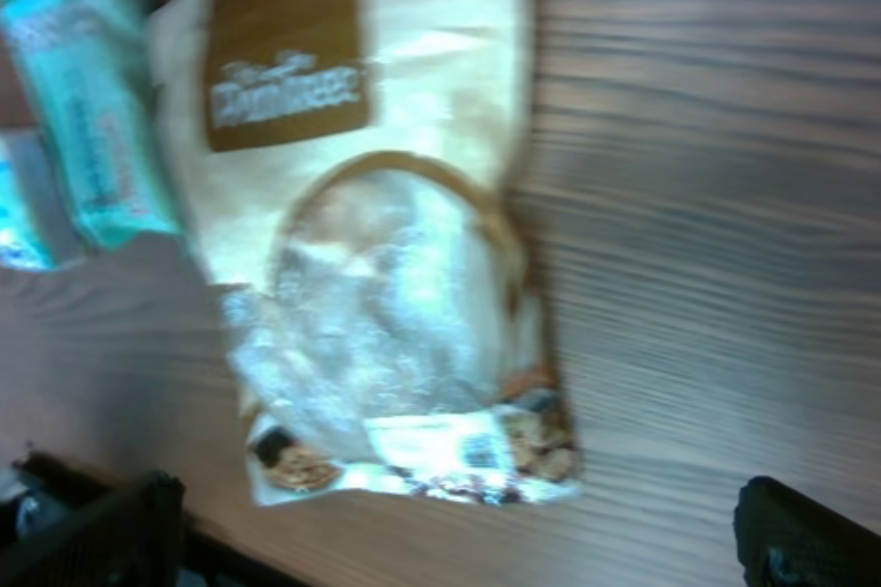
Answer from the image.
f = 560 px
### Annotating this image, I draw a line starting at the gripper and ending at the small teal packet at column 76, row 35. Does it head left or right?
left

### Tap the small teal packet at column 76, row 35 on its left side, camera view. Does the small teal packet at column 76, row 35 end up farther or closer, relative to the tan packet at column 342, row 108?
closer

